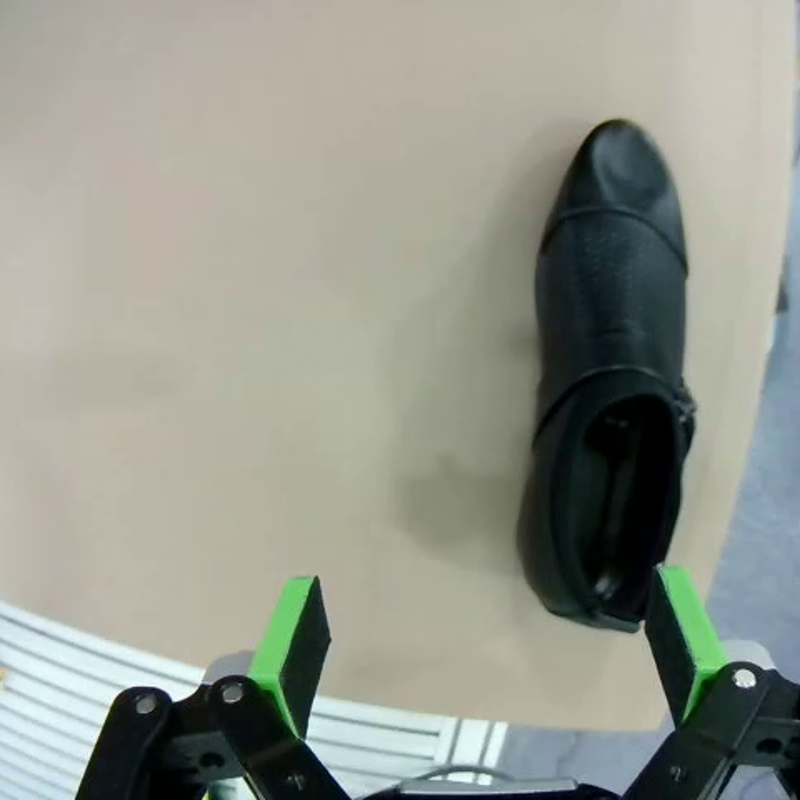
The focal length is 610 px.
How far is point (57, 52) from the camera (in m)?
0.283
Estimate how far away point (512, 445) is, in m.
0.348
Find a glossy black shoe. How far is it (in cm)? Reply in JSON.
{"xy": [614, 437], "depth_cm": 32.9}
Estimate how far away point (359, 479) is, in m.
0.338
